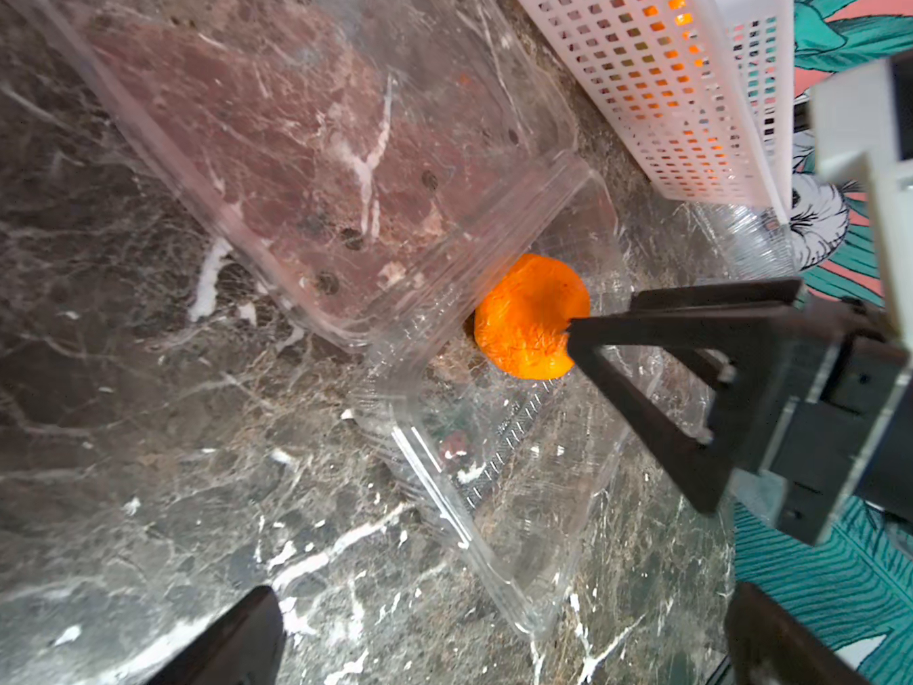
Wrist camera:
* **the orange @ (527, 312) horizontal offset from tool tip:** Right by 13mm.
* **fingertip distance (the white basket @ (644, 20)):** 274mm.
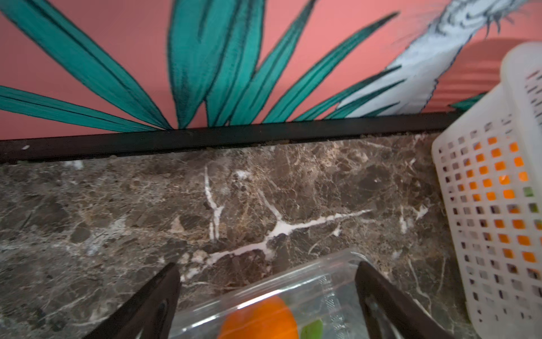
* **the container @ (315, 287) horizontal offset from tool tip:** Right by 48mm.
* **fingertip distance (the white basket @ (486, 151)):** 206mm.
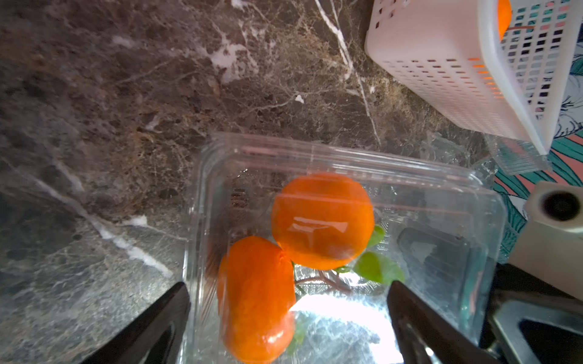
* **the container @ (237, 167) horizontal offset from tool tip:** Left by 36mm.
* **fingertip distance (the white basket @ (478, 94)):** 238mm.
